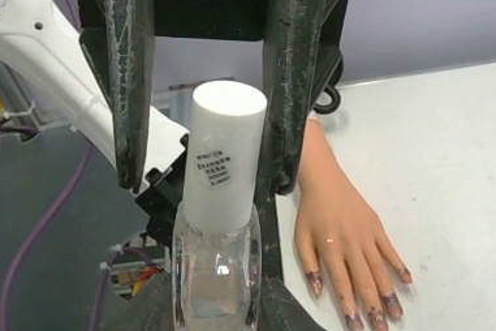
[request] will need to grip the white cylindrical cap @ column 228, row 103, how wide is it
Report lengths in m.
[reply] 0.014
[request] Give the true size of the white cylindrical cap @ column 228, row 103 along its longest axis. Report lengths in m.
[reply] 0.033
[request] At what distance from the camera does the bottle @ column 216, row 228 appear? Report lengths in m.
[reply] 0.125
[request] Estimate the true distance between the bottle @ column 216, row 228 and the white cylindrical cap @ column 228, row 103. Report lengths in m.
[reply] 0.028
